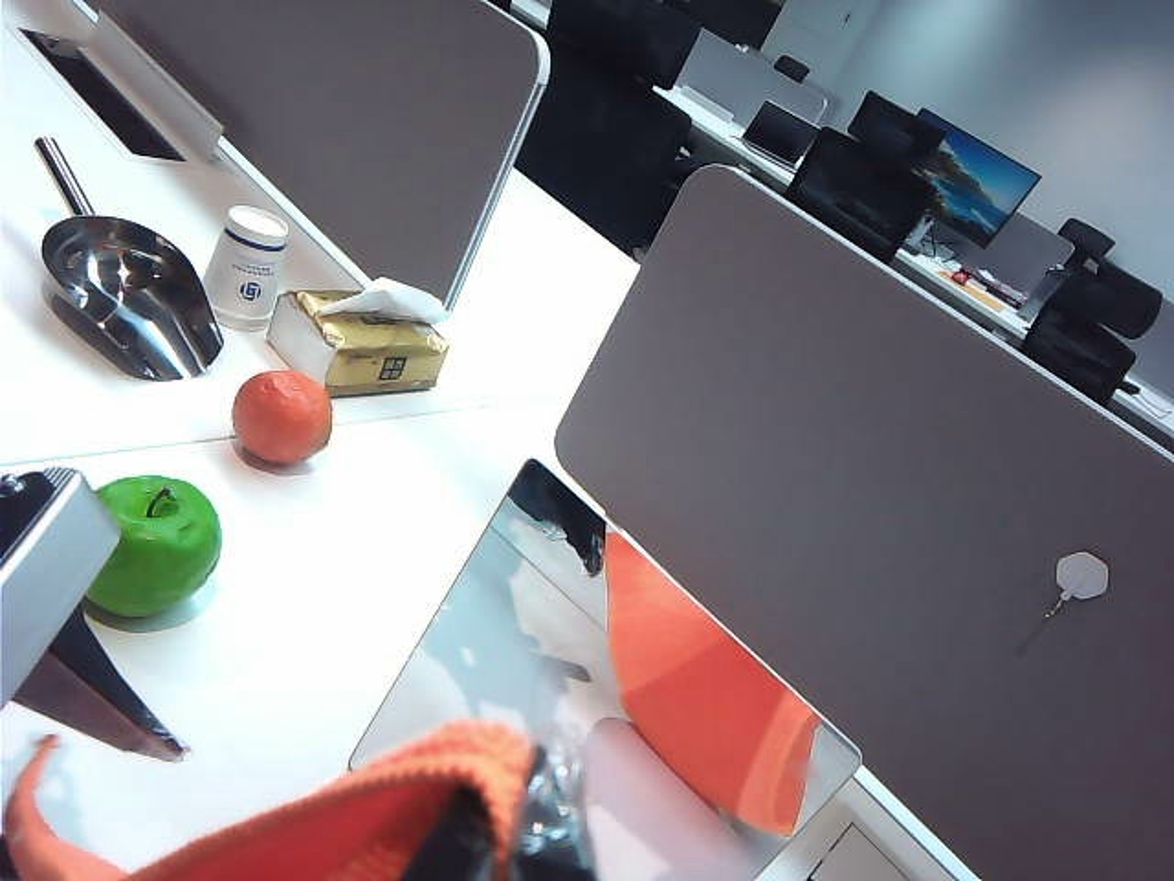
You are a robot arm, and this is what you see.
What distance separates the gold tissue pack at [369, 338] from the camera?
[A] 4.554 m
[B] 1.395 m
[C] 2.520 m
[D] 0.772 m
[D] 0.772 m

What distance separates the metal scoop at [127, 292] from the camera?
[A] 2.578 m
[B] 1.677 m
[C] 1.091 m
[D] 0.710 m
[D] 0.710 m

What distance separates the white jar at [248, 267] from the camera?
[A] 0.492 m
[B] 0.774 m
[B] 0.774 m

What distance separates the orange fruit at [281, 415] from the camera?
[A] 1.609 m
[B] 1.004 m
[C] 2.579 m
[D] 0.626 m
[D] 0.626 m

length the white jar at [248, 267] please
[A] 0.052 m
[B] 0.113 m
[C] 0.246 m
[B] 0.113 m

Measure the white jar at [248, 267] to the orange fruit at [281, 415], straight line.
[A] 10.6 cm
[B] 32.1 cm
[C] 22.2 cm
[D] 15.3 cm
[C] 22.2 cm

